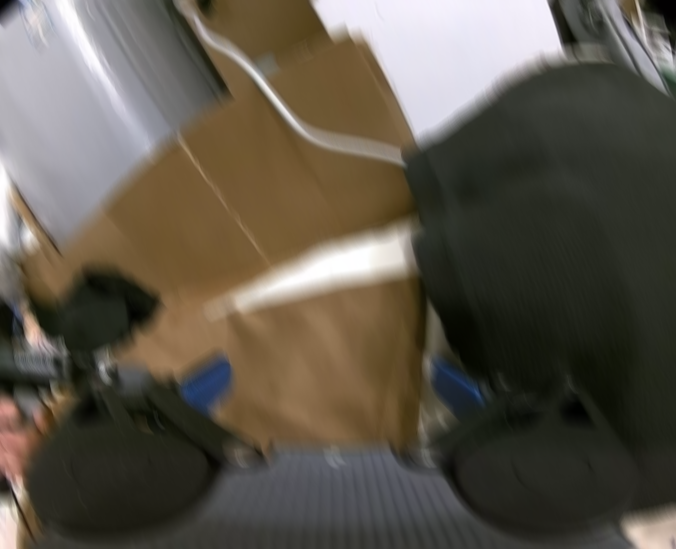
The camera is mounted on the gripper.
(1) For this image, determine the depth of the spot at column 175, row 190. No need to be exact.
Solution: 36 cm
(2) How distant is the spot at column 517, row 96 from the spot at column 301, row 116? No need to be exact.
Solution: 20 cm
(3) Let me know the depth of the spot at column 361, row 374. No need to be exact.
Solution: 21 cm
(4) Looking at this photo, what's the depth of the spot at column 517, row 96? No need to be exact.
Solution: 17 cm
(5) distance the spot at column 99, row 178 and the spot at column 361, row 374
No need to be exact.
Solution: 54 cm
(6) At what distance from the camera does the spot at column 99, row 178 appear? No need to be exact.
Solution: 42 cm
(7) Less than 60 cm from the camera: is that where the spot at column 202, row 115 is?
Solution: yes
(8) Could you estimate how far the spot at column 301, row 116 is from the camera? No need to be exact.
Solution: 27 cm
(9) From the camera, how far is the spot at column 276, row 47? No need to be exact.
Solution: 48 cm
